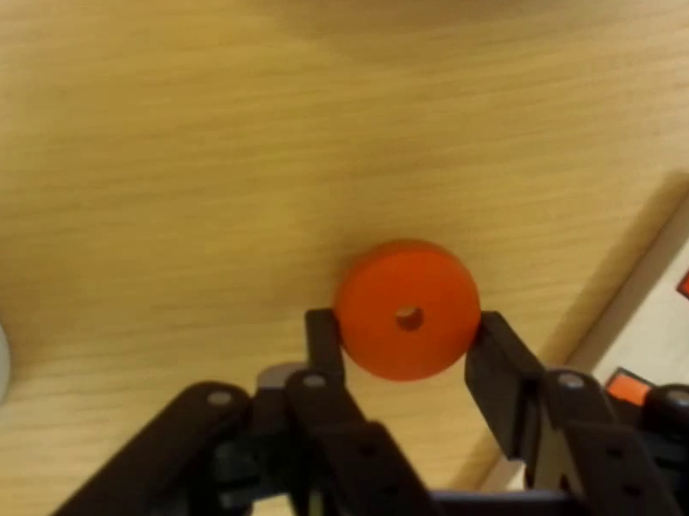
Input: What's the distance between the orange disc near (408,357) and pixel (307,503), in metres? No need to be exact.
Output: About 0.06 m apart.
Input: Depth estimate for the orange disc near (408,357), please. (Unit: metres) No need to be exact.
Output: The depth is 0.17 m.
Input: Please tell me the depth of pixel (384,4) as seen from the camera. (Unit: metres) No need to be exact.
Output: Roughly 0.16 m from the viewpoint.
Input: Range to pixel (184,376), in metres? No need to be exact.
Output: Close to 0.19 m.
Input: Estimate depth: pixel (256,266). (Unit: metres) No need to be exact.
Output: 0.18 m or so.
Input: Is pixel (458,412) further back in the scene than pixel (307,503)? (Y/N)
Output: Y
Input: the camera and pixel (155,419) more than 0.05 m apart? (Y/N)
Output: Y
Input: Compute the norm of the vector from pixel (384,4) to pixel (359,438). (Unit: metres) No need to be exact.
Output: Roughly 0.11 m in a straight line.
